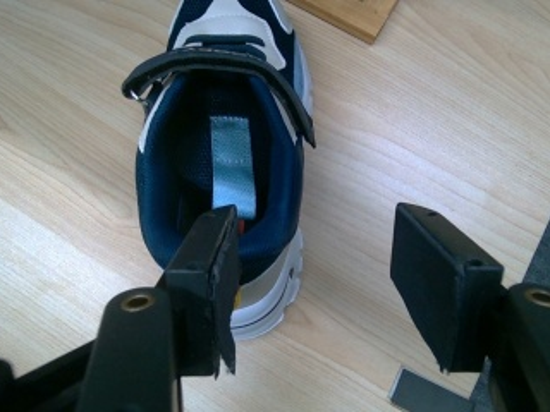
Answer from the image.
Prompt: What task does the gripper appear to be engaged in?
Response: The gripper appears to be positioned to handle or pick up a shoe.

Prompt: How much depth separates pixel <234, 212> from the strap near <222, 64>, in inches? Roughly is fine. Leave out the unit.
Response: 2

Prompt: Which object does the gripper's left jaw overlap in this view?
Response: A dark blue and white shoe

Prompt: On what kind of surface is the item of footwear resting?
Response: On a light wood-grain surface

